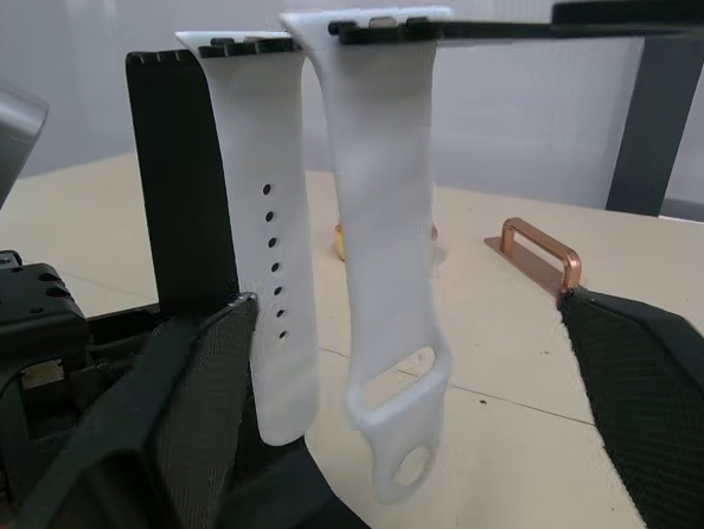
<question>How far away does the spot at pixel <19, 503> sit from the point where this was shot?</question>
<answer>The depth is 9.9 centimeters.</answer>
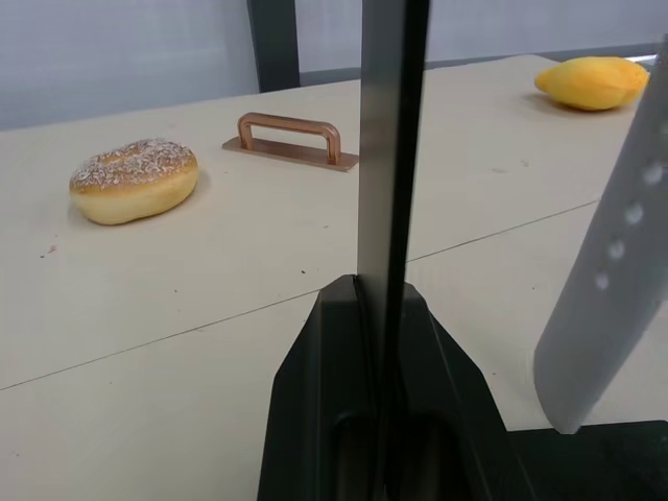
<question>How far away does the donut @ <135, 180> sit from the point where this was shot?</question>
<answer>The depth is 28.7 centimeters.</answer>
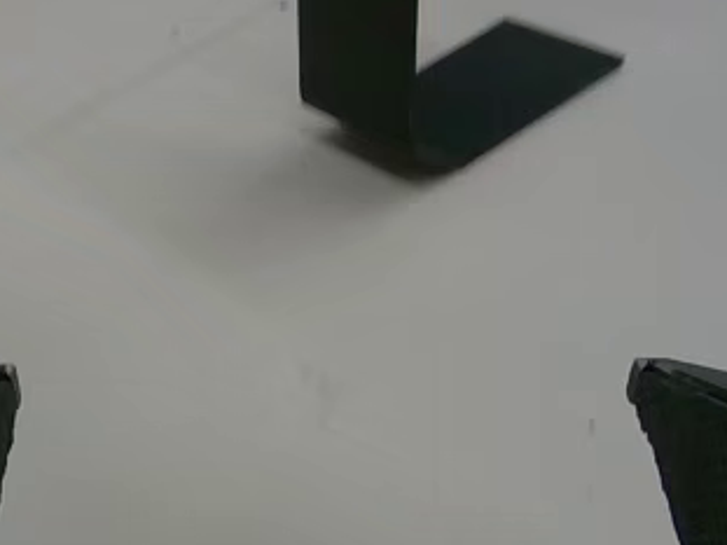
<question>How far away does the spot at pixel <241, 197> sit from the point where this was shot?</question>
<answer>The depth is 31.0 centimeters.</answer>
